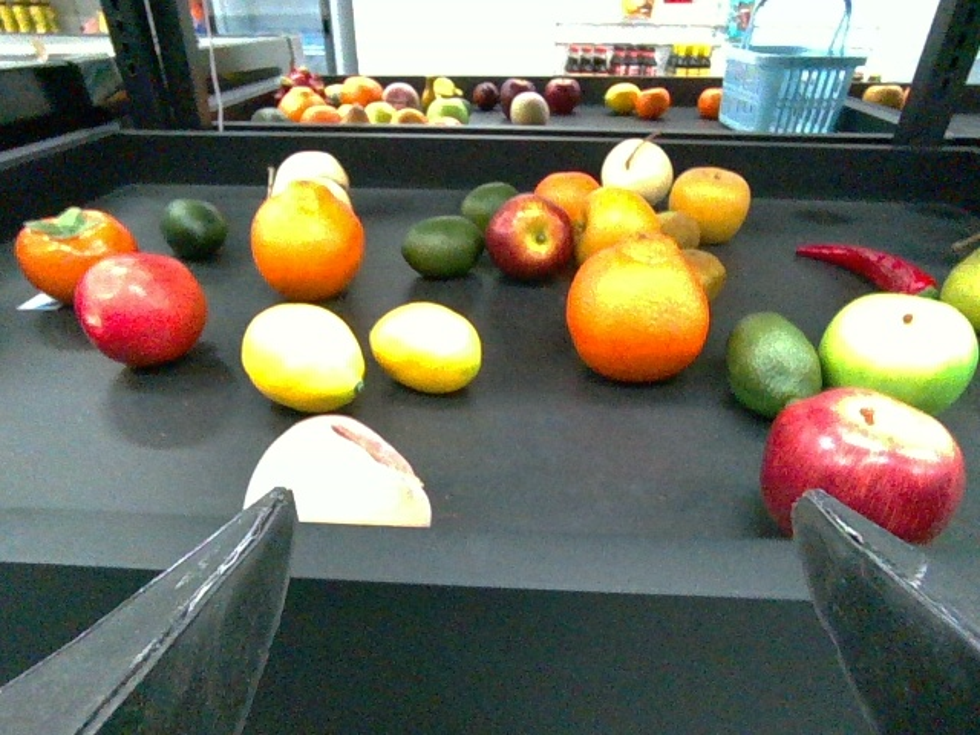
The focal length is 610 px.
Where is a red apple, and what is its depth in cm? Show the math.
Position in the image: (143, 307)
Opposite edges: (123, 255), (160, 365)
Size in pixels = sqrt((160 - 123)**2 + (365 - 255)**2) = 116 px
Actual size ~ 8.2 cm
Distance from the camera = focal length * actual size / size in pixels = 610 * 8.2 / 116 = 43.1 cm
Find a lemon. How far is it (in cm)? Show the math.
Position in the image: (303, 354)
Opposite edges: (241, 358), (363, 358)
Size in pixels = 363 - 241 = 122 px
Actual size ~ 7.7 cm
Distance from the camera = focal length * actual size / size in pixels = 610 * 7.7 / 122 = 38.5 cm
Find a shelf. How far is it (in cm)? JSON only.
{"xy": [611, 460], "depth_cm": 36.8}
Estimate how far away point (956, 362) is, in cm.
35.7
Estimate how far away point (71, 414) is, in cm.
40.4
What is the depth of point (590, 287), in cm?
42.4
